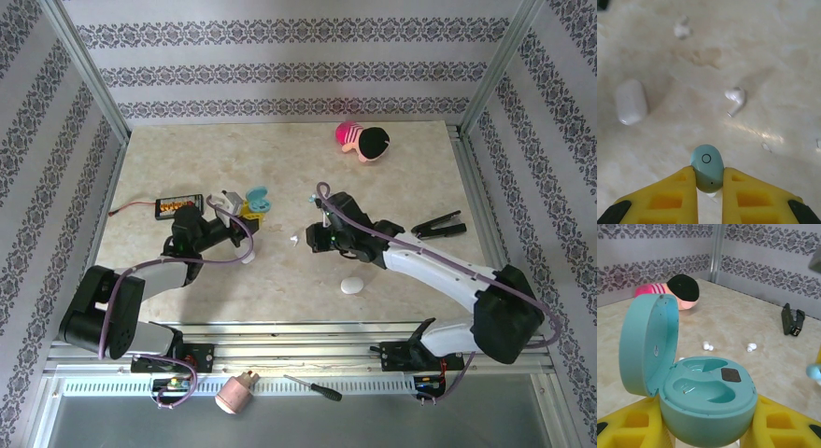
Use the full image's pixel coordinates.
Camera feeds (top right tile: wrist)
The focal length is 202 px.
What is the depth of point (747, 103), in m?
0.224
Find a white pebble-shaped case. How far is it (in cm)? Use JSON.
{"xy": [631, 102], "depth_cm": 26.5}
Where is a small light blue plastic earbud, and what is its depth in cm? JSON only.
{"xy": [707, 164], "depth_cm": 8.8}
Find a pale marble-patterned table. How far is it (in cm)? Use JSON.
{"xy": [789, 55], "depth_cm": 21.5}
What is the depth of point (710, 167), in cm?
8.7
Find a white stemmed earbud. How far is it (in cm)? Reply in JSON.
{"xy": [735, 99], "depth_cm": 22.1}
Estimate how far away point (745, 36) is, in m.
0.239
